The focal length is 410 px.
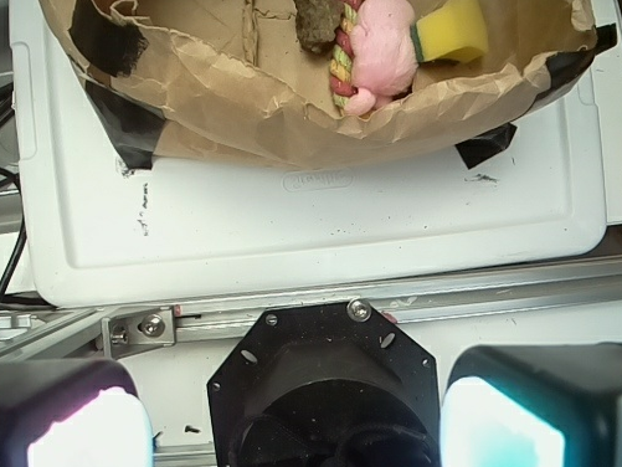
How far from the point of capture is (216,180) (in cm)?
29.0

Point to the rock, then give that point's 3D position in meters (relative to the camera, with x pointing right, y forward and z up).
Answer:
(314, 20), at (0.003, 0.278, 0.145)

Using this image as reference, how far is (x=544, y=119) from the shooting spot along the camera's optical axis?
0.300 m

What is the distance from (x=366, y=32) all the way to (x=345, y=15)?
0.077 ft

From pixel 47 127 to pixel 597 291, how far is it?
0.419 metres

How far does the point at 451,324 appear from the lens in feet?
0.947

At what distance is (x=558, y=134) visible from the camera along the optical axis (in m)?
0.299

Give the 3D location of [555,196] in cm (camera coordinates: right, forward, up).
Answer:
(17.4, 29.5, 2.6)

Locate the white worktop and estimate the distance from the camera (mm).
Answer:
[314, 217], 289 mm

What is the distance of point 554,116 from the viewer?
300 mm

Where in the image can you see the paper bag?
[278, 99]

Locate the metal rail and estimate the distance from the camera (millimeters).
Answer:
(427, 299), 288 millimeters

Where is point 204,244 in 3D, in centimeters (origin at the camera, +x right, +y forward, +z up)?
(-7.5, 28.5, -0.7)

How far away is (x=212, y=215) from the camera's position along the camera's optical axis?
28.8 cm

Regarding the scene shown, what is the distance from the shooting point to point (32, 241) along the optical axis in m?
0.280

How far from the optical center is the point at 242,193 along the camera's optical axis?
29.0 centimetres

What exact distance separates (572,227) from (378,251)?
5.51 inches

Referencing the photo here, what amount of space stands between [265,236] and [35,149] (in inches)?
7.23
